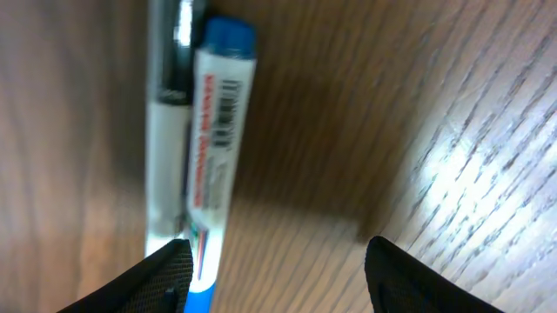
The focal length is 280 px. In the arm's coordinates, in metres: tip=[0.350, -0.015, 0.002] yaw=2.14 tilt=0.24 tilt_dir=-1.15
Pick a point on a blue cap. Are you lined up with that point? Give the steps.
Blue cap: pixel (230, 37)
Spot straight below the gripper: (285, 230)
Gap right in the picture ≈ -0.014 m
Gap up in the picture ≈ 0.069 m
Picture right, in the arm's axes = (cos(yaw), sin(yaw)) = (cos(2.14), sin(2.14)) = (-0.539, 0.842)
Picture up, in the arm's axes = (-sin(yaw), cos(yaw)) = (-0.842, -0.539)
Move = gap right × picture right + gap up × picture up = -0.014 × (-0.539, 0.842) + 0.069 × (-0.842, -0.539) = (-0.051, -0.049) m
New position = tip + move = (0.350, -0.015) + (-0.051, -0.049) = (0.299, -0.064) m
Distance to move = √((-0.051)² + (-0.049)²) = 0.071 m
Lined up (within 0.02 m)? 0.071 ≥ 0.02, so no
